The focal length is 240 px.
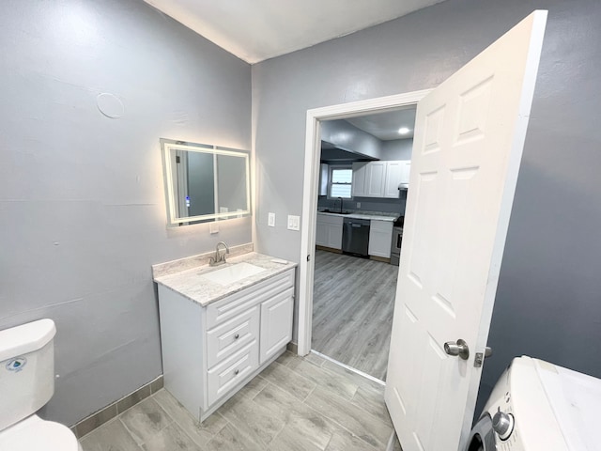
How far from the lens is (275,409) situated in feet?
5.31

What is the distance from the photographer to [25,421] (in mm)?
1047

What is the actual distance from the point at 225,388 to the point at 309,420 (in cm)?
58

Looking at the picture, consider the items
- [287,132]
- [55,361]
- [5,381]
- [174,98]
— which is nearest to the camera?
[5,381]

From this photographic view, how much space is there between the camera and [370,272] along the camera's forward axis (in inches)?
167

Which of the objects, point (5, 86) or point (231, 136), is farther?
point (231, 136)

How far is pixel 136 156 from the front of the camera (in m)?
1.46

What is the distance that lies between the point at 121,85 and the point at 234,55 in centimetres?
93

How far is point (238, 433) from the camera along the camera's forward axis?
1.45 m

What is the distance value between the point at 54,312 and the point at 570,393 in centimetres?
217

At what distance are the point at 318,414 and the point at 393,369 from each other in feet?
1.90

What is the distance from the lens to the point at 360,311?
293 cm

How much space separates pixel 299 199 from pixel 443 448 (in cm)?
161

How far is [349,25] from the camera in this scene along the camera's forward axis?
154 centimetres

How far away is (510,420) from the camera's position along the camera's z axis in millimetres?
689

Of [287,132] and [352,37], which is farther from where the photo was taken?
[287,132]

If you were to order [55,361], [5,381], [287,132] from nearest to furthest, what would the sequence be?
[5,381], [55,361], [287,132]

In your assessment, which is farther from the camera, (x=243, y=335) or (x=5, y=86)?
(x=243, y=335)

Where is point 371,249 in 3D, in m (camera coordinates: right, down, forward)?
(1.44, 0.49, 4.88)

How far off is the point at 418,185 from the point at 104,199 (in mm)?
1756

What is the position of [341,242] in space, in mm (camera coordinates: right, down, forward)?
(892, 380, 5258)

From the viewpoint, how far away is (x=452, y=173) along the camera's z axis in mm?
1025

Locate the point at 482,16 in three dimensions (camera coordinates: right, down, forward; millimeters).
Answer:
(914, -1051, 1210)
